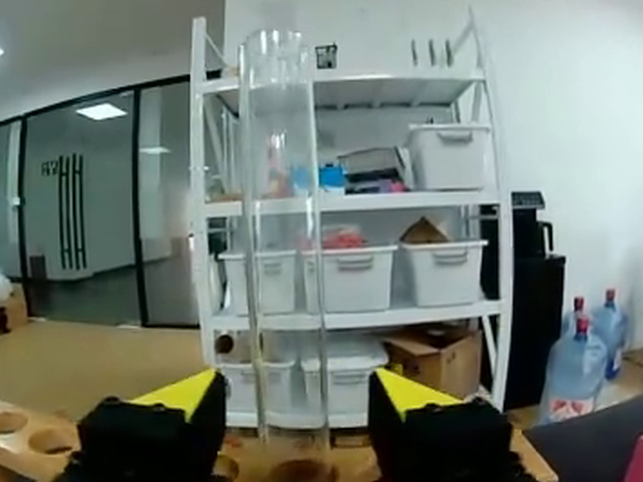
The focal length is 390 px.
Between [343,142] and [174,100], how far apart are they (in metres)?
2.071

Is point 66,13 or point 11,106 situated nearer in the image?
point 66,13

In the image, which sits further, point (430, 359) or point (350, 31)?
point (350, 31)

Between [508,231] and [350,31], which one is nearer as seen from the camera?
[508,231]

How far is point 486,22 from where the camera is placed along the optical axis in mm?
1715

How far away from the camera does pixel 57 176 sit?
3207 millimetres

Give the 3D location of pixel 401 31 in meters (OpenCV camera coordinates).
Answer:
(0.420, -1.082, 1.745)

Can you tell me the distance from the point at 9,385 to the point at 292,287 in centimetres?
268.0

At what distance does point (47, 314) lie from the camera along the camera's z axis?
10.729 ft

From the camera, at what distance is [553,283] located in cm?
145.6

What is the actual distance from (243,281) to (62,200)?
3043 millimetres

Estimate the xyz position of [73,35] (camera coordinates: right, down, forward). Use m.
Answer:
(-2.165, -1.809, 2.481)

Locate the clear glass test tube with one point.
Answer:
(281,214)

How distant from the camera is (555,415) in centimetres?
123.7

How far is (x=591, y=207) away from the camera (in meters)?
1.746

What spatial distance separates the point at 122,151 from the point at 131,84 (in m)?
0.650

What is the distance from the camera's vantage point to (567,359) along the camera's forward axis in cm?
122.5

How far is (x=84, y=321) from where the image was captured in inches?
128.32
